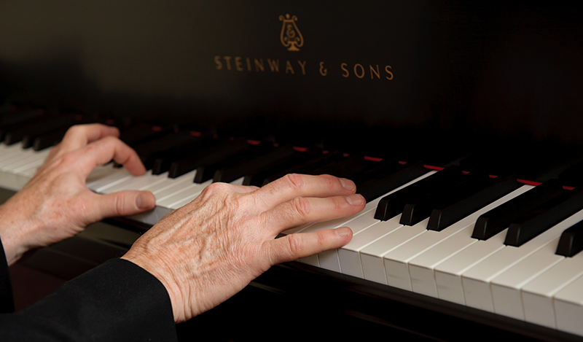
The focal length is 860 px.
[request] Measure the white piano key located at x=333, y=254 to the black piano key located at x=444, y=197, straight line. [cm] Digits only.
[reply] 11.1
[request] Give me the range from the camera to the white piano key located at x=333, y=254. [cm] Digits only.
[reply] 66.5
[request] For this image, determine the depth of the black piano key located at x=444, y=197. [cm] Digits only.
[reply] 70.7
